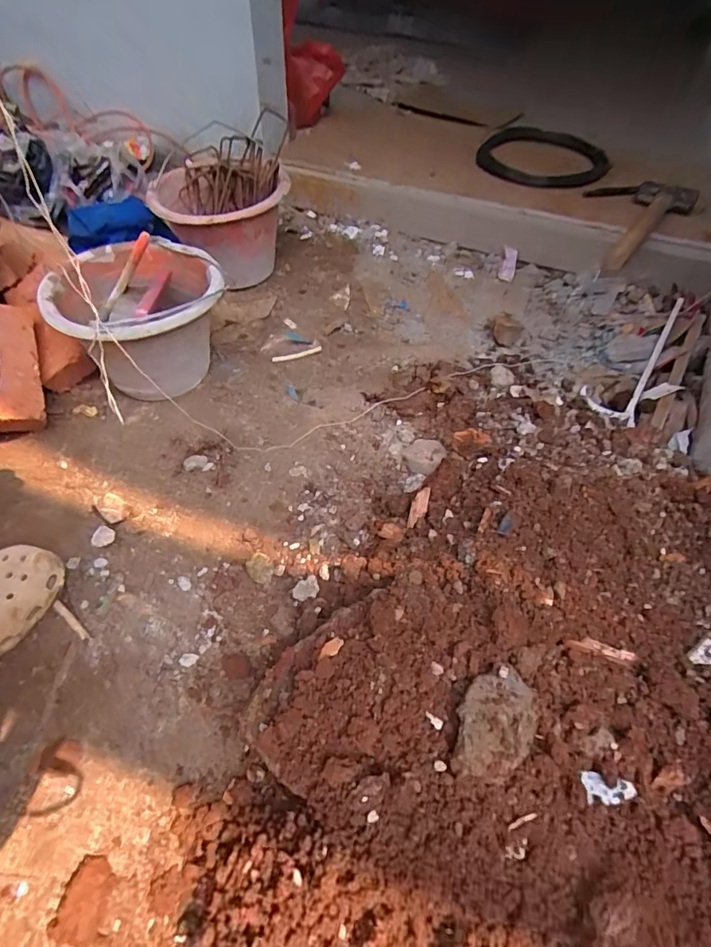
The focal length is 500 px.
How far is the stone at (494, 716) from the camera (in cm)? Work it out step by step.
Endpoints: (500, 666), (500, 782)
Physical span: about 8.9 cm
Span in pixels = 782 - 666 = 116 px
Distance = focal length * physical span / span in pixels = 500 * 8.9 / 116 = 38.4 cm
